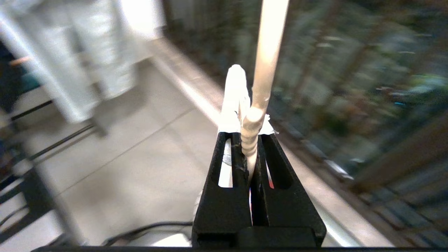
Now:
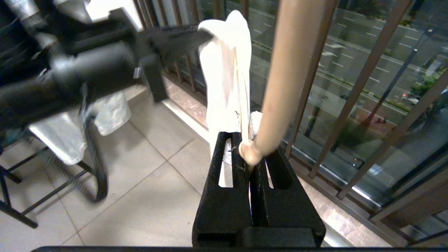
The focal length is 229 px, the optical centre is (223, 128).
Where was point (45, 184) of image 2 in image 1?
[49, 135]
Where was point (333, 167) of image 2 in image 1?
[317, 142]
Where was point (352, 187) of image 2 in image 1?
[330, 161]
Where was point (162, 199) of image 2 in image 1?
[160, 159]
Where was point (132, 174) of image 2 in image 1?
[133, 134]
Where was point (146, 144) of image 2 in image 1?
[147, 108]
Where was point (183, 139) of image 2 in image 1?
[184, 108]
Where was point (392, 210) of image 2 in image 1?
[359, 180]
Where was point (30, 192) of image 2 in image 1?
[34, 140]
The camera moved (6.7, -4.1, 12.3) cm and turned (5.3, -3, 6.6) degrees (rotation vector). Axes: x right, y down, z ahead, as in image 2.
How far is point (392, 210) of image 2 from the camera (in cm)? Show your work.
Match in image 1: (359, 180)
Lens distortion: small
Without the rotation = (359, 180) rotated by (-5.3, 3, -6.6) degrees = (386, 187)
Shift in y = 187 − 210 = -23 px
Pixels from centre = 187 − 128 = 59 px
Depth = (focal length × move down − pixels from centre × move ahead) / shift = (229 × (-4.1) − 59 × 12.3) / (-23) = (-938.9 − 725.7) / (-23) = -1664.6 / (-23) = 72.4 cm
